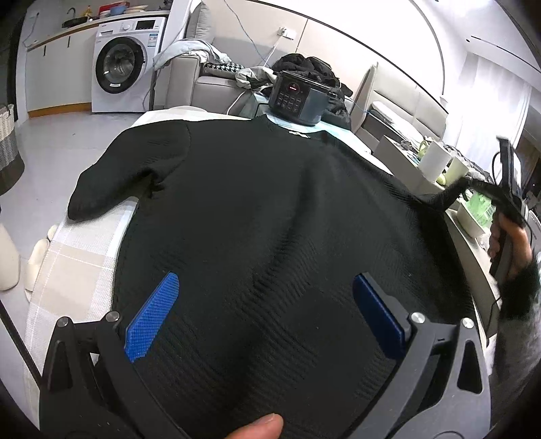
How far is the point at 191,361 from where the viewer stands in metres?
0.119

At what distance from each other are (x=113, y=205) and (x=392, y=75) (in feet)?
10.322

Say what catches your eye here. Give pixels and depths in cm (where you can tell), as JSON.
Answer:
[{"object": "bench", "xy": [78, 263]}, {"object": "black knit sweater", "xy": [271, 216], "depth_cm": 25.9}, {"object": "dark cooker", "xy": [298, 101], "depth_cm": 81.7}]

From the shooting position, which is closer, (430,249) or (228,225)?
(228,225)

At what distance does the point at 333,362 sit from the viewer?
5.74 inches

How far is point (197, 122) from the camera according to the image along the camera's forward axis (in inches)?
15.31

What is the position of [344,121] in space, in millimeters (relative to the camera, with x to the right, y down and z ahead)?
(491, -573, 1137)

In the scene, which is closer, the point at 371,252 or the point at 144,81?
the point at 371,252

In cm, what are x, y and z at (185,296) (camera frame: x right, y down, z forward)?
(-6.7, 7.0, 15.6)

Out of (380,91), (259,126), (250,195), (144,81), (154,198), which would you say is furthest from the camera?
(380,91)

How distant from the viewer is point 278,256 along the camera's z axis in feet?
0.726

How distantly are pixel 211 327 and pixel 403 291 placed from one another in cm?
23.8

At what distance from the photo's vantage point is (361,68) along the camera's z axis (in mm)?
1915

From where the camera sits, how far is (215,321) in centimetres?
15.1

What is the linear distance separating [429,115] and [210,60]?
3395 millimetres

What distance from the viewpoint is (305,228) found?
26.3cm

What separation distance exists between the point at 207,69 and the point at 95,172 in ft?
4.789

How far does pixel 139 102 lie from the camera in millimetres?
1374
